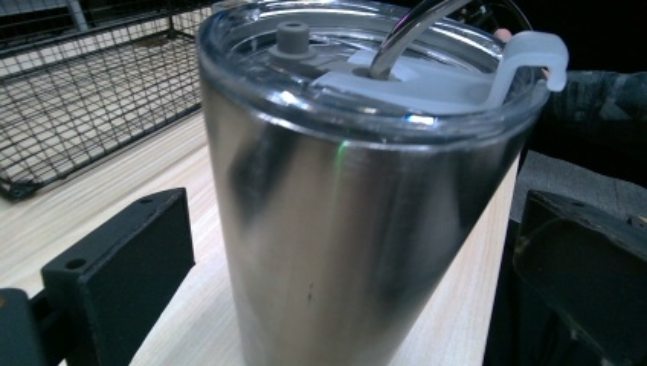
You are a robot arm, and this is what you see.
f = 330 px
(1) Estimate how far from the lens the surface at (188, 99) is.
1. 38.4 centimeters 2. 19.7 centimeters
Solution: 1
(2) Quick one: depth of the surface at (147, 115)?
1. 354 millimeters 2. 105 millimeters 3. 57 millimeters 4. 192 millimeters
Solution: 1
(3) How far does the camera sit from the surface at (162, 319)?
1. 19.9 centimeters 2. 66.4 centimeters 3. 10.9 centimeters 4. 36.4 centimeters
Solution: 1
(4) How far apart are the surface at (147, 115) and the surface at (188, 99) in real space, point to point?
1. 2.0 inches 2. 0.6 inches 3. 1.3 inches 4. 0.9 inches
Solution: 1
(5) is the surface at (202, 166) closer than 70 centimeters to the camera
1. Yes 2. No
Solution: 1
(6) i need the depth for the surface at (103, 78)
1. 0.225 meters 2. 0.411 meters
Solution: 2
